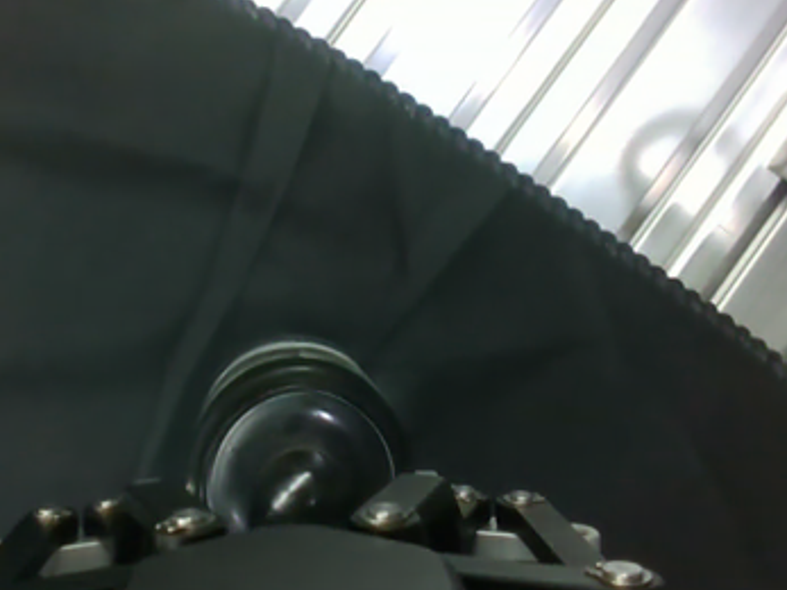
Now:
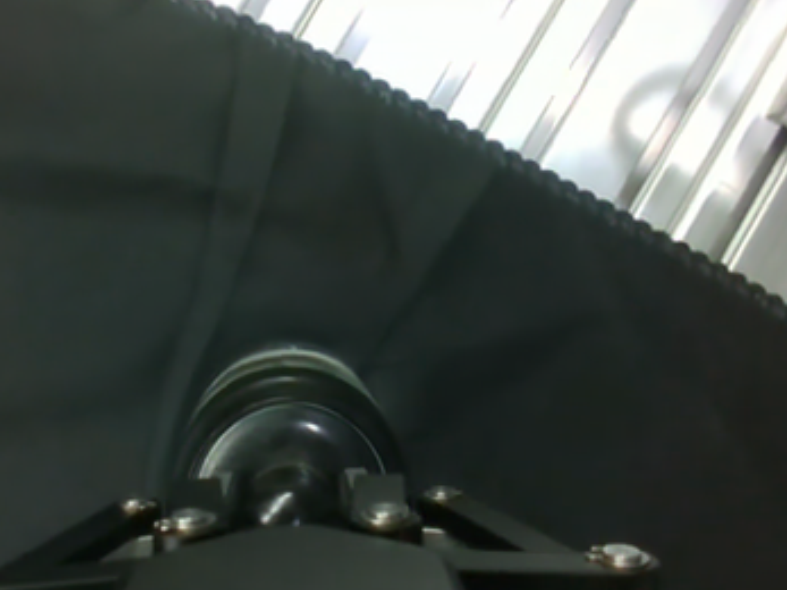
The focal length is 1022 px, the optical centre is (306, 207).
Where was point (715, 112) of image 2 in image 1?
[720, 158]
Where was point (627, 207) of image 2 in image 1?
[628, 240]
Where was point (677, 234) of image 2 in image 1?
[672, 271]
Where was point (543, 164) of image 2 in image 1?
[552, 190]
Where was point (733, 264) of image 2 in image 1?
[722, 305]
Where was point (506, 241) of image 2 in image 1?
[510, 261]
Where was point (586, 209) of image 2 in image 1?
[589, 238]
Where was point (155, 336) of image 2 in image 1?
[165, 317]
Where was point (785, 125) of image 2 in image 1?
[785, 178]
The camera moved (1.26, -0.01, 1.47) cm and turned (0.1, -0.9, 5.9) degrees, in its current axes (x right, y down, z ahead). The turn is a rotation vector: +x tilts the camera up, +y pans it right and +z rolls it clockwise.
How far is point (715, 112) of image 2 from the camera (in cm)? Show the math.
Same point in image 1: (720, 158)
Lens distortion: small
Without the rotation = (720, 158) rotated by (-0.1, 0.9, -5.9) degrees = (732, 116)
Shift in x = 732 - 715 = 17 px
Pixels from centre = 732 - 306 = 426 px
Depth = (focal length × move right - pixels from centre × move ahead) / shift = (1022 × 1.26 - 426 × 1.47) / 17 = (1287.72 - 626.22) / 17 = 661.5 / 17 = 38.9 cm
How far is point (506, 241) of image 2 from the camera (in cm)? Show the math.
Same point in image 1: (510, 261)
Lens distortion: small
Without the rotation = (510, 261) rotated by (-0.1, 0.9, -5.9) degrees = (531, 241)
Shift in x = 531 - 506 = 25 px
Pixels from centre = 531 - 306 = 225 px
Depth = (focal length × move right - pixels from centre × move ahead) / shift = (1022 × 1.26 - 225 × 1.47) / 25 = (1287.72 - 330.75) / 25 = 956.97 / 25 = 38.3 cm
